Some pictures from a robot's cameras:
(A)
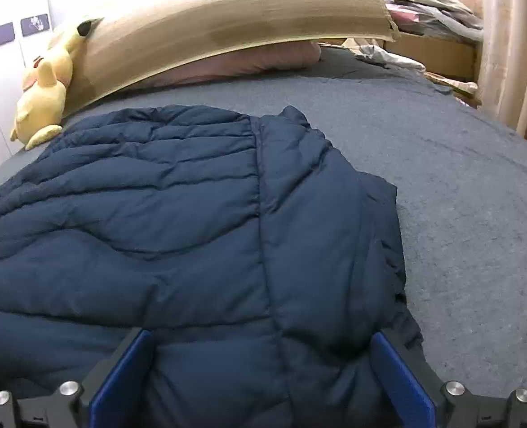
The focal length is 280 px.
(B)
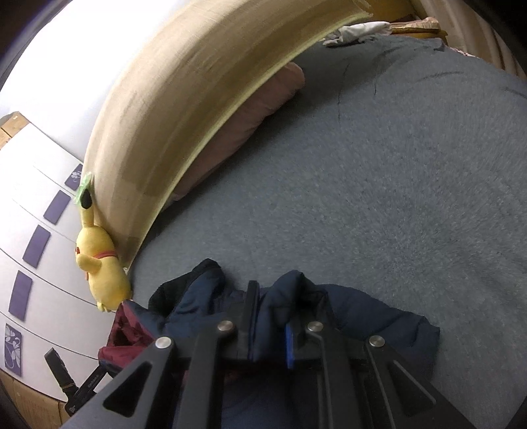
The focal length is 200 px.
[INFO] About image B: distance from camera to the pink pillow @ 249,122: 40.1 centimeters
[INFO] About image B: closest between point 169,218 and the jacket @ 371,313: The jacket @ 371,313
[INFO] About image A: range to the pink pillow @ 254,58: 70.3 centimeters
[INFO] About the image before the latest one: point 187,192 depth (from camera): 16.4 centimeters
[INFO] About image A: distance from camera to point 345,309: 10.6 centimeters
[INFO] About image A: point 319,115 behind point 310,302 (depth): 30.6 centimeters
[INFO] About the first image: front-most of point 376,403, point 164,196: Point 376,403
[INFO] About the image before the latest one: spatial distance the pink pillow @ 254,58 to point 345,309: 77.5 centimeters
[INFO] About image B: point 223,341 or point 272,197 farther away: Point 272,197
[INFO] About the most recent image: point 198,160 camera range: 42.6 centimeters
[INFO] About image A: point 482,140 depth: 35.9 centimeters
